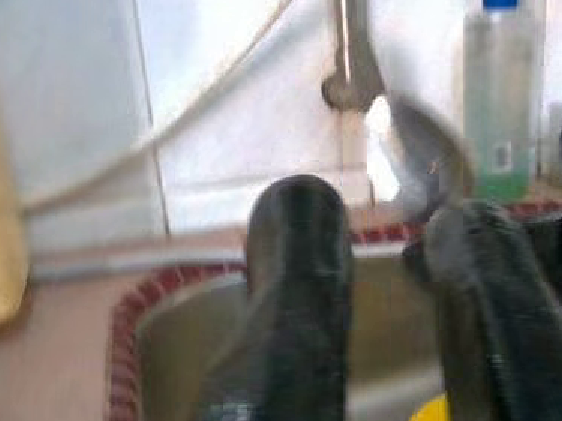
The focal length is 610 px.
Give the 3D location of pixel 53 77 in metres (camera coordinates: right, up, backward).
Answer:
(-0.171, 0.101, -0.478)

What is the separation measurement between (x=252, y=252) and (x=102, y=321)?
0.320 metres

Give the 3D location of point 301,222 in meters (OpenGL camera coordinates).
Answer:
(0.003, -0.002, -0.093)

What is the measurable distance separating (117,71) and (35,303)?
0.188 meters

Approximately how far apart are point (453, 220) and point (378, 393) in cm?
42.9

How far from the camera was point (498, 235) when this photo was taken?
9.2 centimetres

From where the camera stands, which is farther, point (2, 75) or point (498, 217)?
point (2, 75)

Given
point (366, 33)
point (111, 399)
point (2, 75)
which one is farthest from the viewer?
point (366, 33)

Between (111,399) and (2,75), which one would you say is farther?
(2,75)

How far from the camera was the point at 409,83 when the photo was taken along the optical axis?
1.829 feet

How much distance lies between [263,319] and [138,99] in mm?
453

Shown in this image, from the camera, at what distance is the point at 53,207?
0.497 m

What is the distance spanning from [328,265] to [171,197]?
0.450 meters

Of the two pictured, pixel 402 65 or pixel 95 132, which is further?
pixel 402 65

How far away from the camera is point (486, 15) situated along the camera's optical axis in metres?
0.513

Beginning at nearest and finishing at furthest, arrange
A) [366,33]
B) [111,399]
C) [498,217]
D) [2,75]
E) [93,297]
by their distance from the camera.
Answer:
[498,217] < [111,399] < [93,297] < [2,75] < [366,33]

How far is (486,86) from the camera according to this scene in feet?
1.708

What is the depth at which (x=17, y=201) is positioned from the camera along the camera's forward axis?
0.485m

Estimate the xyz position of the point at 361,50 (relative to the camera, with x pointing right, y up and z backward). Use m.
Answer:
(0.065, 0.128, -0.480)

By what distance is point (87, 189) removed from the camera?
50.1cm

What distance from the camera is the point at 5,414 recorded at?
302mm

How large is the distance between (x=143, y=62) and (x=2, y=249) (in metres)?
0.200

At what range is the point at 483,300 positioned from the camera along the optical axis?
0.075 meters
